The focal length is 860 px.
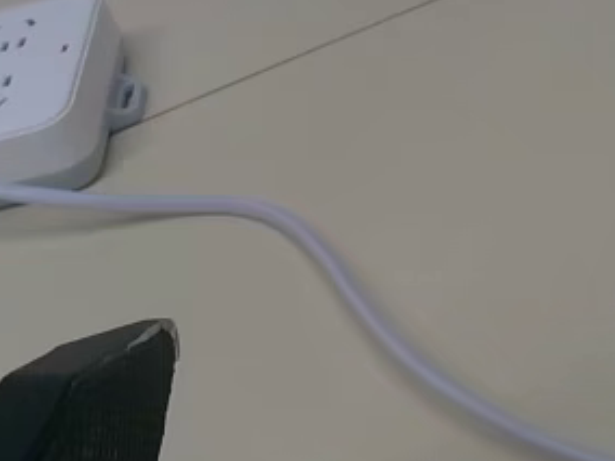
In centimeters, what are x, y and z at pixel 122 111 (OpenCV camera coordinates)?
(-6.2, -4.0, 29.9)

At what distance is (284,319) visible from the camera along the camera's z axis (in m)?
0.208

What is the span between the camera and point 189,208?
0.253m

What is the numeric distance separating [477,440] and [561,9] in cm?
17.2

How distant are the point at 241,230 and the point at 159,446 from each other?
0.145 meters

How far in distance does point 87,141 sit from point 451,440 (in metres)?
0.163

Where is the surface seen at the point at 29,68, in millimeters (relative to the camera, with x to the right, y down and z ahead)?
(-89, -52, 287)

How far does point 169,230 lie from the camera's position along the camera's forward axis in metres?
0.250

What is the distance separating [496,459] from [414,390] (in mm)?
26

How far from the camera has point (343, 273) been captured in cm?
21.2

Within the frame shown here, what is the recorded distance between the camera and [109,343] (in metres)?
0.092

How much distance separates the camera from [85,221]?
26.5 cm

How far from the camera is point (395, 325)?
0.645 feet

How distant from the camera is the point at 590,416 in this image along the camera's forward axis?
163 millimetres

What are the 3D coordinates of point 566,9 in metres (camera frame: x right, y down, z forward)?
(0.087, -0.074, 0.281)

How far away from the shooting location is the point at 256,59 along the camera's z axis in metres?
0.312
